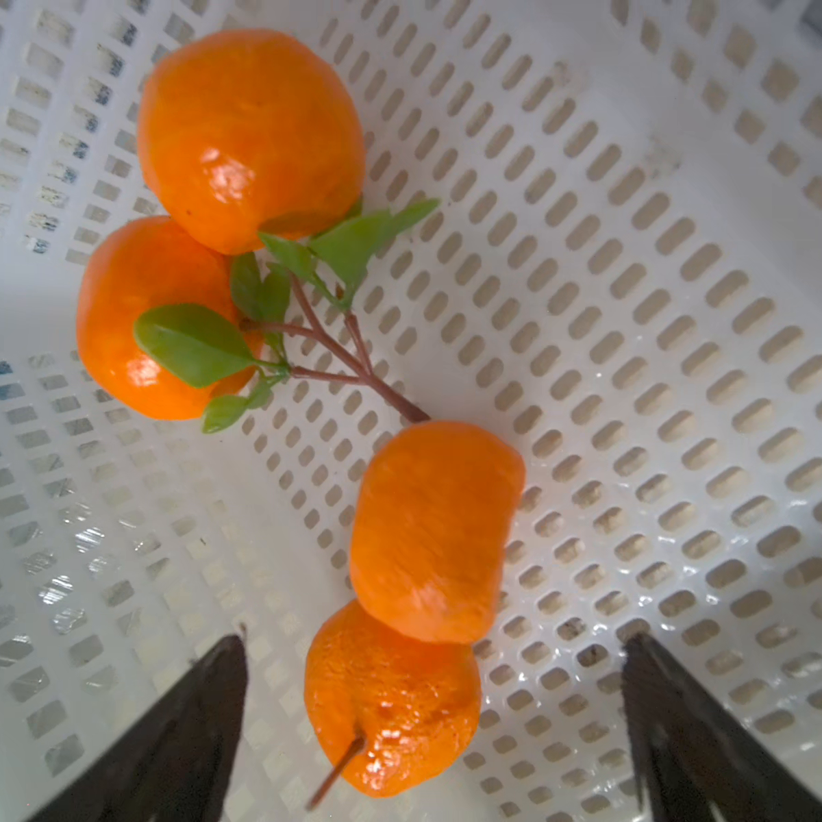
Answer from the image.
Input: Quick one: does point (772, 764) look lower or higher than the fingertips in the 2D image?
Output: Lower.
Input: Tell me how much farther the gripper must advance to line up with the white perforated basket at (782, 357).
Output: 0.055 meters.
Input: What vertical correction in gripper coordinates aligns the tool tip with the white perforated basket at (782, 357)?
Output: 0.044 meters up.
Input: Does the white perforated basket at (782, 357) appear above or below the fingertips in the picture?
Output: Above.
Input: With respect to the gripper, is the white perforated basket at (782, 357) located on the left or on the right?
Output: Right.
